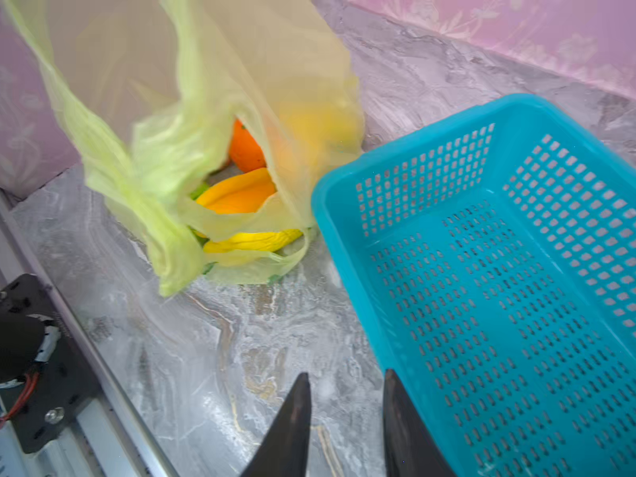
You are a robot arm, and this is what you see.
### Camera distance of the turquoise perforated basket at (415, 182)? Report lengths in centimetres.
From the lens, the turquoise perforated basket at (415, 182) is about 28.3 centimetres away.

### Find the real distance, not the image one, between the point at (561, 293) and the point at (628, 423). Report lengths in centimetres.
Measured point to point, the point at (561, 293) and the point at (628, 423) are 11.1 centimetres apart.

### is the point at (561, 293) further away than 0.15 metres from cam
Yes

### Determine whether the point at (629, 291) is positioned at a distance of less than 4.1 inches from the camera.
No

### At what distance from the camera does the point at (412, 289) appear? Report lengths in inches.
The distance between the lens and the point at (412, 289) is 11.5 inches.

